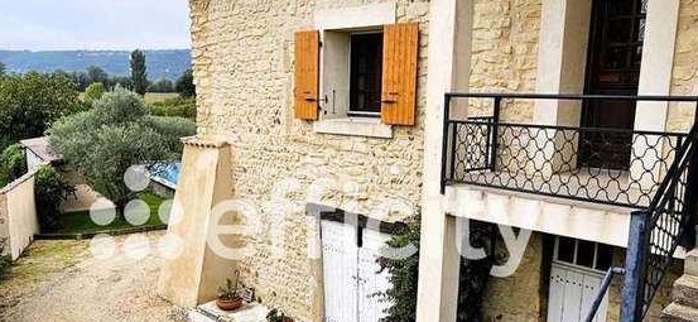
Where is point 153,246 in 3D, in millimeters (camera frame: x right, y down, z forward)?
(-4849, 2136, 14830)

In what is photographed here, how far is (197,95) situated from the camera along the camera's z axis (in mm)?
10950

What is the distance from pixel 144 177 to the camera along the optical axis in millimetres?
18753

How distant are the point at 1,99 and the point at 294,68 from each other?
23686 millimetres

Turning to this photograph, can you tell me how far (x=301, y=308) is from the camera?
972 cm

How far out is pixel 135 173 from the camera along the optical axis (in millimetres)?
18303

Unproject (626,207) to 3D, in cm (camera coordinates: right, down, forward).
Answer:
(201, 36, 460)

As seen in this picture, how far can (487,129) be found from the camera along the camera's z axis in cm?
625

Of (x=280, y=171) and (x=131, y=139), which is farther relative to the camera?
(x=131, y=139)

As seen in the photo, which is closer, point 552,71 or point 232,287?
point 552,71

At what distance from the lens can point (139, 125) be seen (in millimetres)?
19291

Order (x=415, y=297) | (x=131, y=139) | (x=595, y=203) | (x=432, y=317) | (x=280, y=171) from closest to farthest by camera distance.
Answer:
(x=595, y=203) → (x=432, y=317) → (x=415, y=297) → (x=280, y=171) → (x=131, y=139)

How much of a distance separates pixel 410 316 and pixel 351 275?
1991 millimetres

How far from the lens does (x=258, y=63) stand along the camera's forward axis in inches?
379

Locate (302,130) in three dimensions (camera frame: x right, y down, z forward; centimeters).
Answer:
(-70, -41, 899)

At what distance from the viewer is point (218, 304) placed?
398 inches

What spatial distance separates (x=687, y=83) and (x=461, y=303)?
3065mm

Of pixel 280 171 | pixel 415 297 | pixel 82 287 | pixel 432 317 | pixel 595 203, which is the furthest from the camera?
pixel 82 287

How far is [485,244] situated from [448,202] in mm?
1581

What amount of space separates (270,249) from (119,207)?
1013 cm

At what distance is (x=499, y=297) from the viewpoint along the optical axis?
23.0ft

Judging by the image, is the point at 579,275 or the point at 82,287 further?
the point at 82,287

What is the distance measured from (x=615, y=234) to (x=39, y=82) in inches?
1121
